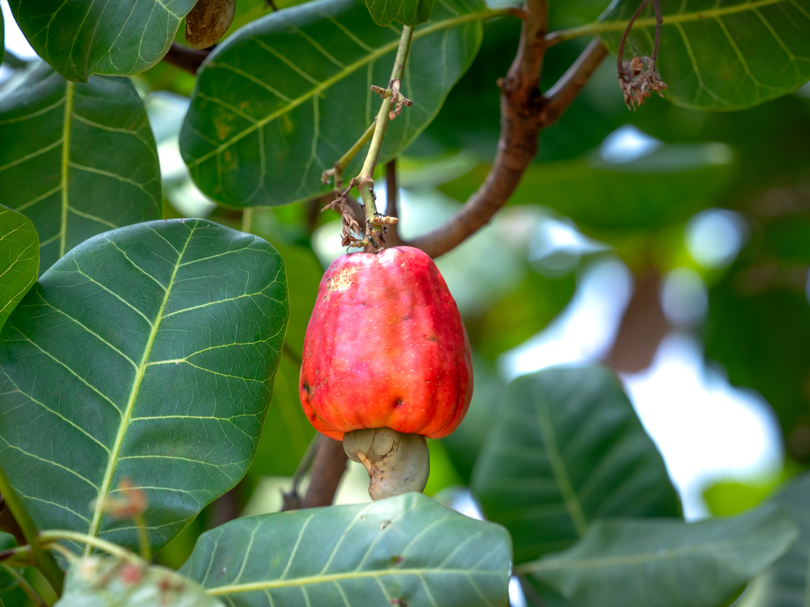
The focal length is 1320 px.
Input: Compared with the spot at (285, 77), is the leaf midrib at (132, 398) farther from the camera?
[1] No [2] Yes
Output: [1] No
Input: distance from the leaf midrib at (132, 398) to the green leaf at (138, 375), in cm?
Output: 0.8 cm
Input: Looking at this photo, what's the depth of the red cashew apple at (385, 363)?
[1] 137.7 cm [2] 77.9 cm [3] 24.9 cm [4] 44.1 cm
Output: [4] 44.1 cm
Input: I'd like the distance from the camera to the green leaf at (138, 375).
[1] 46.6 cm [2] 423.0 cm [3] 97.2 cm [4] 202.8 cm
Output: [1] 46.6 cm
Input: What's the depth of the spot at (85, 185) in this frame?
[1] 31.3 cm [2] 55.3 cm [3] 97.9 cm
Output: [2] 55.3 cm
Input: Camera-to-spot at (312, 63) range?
[1] 24.0 cm [2] 55.5 cm [3] 15.8 cm [4] 36.5 cm
Output: [2] 55.5 cm
